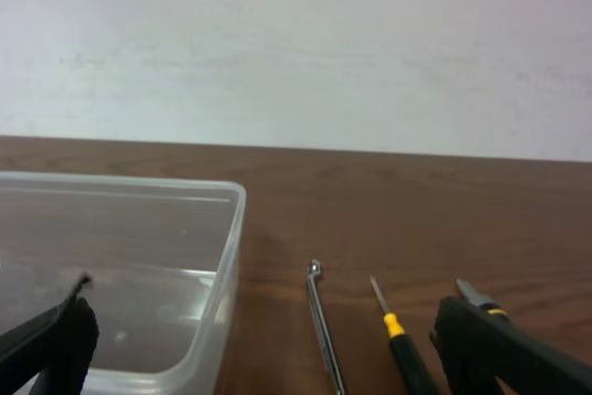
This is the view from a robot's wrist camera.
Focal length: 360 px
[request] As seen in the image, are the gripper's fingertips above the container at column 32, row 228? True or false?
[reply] False.
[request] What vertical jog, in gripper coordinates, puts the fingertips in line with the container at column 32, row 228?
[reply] Down: 108 millimeters.
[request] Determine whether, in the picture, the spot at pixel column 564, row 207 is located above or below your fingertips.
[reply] Above.
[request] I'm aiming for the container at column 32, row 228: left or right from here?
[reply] Left.
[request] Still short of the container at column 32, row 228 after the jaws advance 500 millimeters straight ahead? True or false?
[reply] False.
